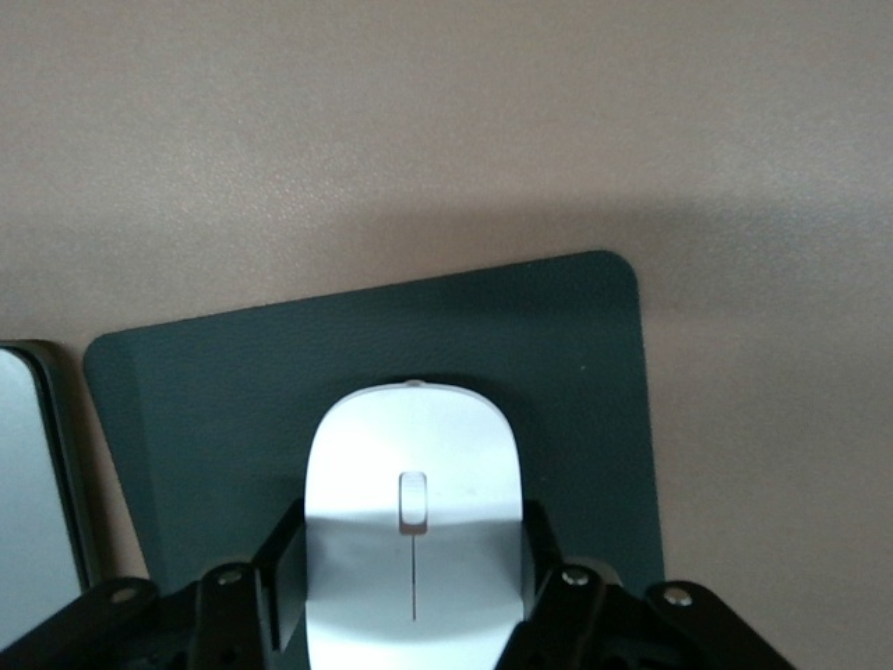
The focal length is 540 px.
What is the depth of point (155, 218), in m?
0.15
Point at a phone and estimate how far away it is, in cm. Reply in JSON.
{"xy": [48, 552], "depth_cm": 15.6}
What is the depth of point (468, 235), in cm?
15.0
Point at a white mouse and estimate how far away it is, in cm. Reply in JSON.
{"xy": [413, 492], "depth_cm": 13.6}
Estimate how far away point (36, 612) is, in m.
0.16
